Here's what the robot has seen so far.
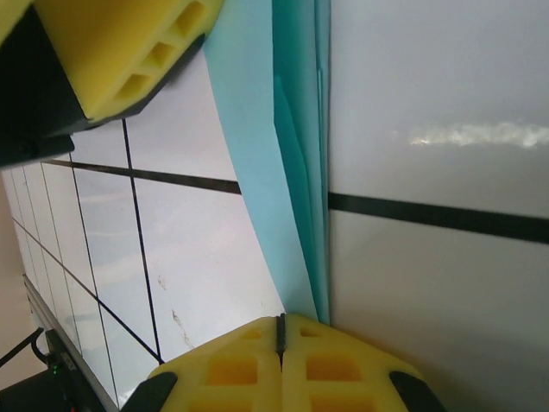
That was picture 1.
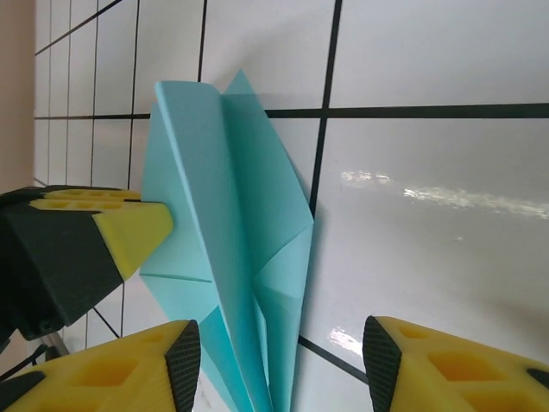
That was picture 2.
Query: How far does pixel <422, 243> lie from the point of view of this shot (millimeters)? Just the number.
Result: 115
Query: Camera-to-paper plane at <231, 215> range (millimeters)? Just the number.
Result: 158
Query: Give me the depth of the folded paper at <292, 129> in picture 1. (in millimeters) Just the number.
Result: 80
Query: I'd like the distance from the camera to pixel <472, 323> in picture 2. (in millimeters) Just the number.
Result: 104
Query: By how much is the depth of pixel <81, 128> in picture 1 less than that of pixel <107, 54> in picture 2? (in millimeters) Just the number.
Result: 227
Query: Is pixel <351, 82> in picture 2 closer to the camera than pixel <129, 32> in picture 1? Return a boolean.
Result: False
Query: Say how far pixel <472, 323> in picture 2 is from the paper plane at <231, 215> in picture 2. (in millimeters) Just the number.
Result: 102
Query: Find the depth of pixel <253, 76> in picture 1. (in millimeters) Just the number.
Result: 85
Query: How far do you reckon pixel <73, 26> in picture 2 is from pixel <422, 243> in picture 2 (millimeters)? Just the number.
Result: 461
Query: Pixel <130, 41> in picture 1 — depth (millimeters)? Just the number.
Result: 77
